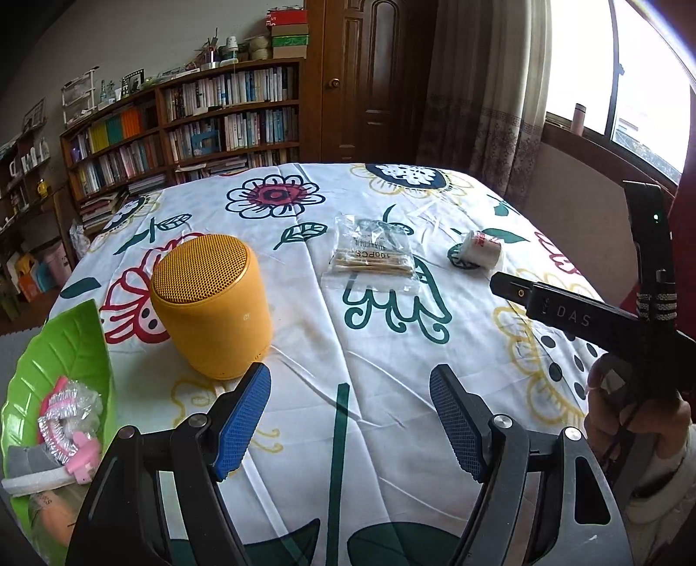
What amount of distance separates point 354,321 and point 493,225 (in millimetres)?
288

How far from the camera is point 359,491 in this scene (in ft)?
0.417

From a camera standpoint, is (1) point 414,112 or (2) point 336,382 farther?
(1) point 414,112

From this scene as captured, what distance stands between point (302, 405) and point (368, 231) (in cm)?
21.2

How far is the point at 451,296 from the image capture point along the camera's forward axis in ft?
0.805

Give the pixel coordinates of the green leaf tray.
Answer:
[65,344]

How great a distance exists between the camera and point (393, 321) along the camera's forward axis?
0.723ft

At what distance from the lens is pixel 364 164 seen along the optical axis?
473mm

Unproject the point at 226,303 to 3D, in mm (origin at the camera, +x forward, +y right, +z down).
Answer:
(125, -62, 4)

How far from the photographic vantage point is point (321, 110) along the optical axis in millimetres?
1371

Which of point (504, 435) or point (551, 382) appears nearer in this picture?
point (504, 435)

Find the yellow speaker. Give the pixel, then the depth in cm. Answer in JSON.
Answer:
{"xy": [211, 305], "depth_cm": 12.1}

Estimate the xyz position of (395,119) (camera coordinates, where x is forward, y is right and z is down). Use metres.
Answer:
(1.519, 0.316, -1.195)

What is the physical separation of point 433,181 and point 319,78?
53.87 inches

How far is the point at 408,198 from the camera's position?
392 mm

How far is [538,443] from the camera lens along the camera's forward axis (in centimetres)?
5.6

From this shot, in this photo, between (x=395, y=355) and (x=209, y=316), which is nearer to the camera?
(x=209, y=316)

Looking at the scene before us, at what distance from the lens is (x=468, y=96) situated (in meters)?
1.066

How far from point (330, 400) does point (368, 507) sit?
0.076m
